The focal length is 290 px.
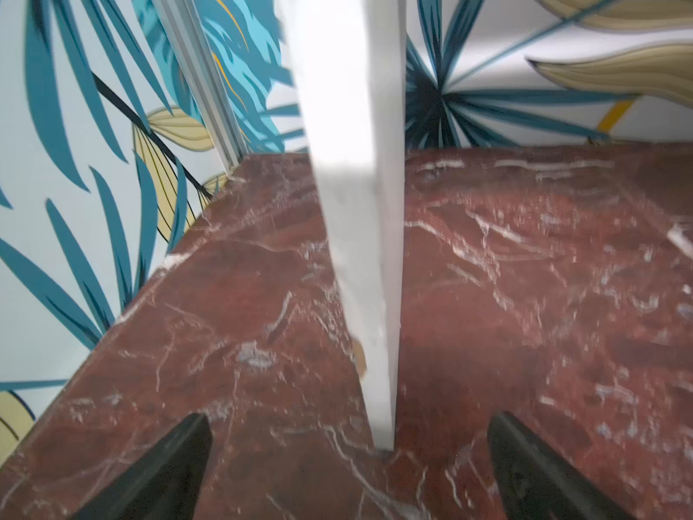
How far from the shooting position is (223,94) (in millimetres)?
422

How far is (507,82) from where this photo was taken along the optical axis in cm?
34.8

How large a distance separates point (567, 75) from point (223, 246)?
426 millimetres

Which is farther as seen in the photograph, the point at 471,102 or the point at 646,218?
the point at 471,102

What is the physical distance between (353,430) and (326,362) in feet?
0.150

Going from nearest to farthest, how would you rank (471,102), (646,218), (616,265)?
1. (616,265)
2. (646,218)
3. (471,102)

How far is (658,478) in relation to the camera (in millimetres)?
144

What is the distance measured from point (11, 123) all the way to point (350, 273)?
328 millimetres

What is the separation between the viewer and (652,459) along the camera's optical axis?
0.149 meters

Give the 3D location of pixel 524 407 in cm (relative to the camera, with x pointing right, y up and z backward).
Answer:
(10.5, -8.2, -17.2)

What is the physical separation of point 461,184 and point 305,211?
17.6cm

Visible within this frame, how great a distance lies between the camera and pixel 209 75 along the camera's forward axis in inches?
15.57

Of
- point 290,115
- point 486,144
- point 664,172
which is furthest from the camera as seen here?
point 290,115

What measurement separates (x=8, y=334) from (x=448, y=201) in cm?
40.3

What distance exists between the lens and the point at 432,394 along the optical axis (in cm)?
18.3

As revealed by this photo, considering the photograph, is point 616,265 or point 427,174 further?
point 427,174

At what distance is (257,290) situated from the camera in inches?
10.17

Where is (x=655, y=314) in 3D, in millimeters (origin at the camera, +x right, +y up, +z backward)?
(211, -35, -198)

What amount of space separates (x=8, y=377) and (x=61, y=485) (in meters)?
0.124

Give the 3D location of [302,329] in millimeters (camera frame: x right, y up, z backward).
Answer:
(-34, -50, -226)

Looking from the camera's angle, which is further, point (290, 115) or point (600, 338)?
point (290, 115)

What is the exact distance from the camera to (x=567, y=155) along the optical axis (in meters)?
0.334

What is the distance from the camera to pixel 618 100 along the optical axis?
13.31 inches
